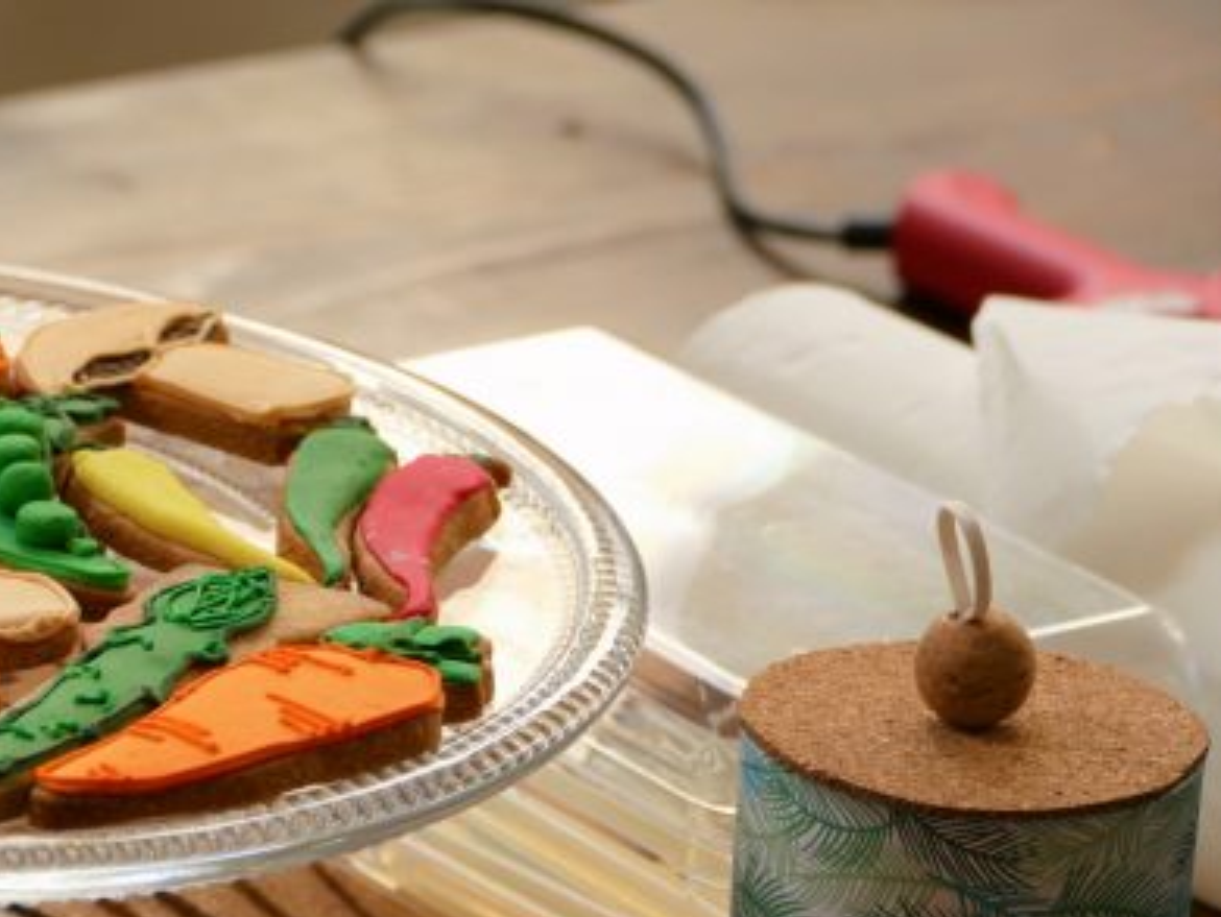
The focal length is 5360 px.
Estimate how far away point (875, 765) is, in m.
0.907
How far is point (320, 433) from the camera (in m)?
1.068
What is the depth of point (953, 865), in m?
0.896
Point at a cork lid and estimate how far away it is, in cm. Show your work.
Position in the image: (959, 765)
Edges: (740, 715), (1203, 755)
Size in the image = sqrt((1203 - 740)^2 + (755 - 715)^2) = 465 px
Physical size ≈ 8.0 cm
Depth = focal length * physical size / size in the image = 5360 * 8.0 / 465 = 92.2 cm
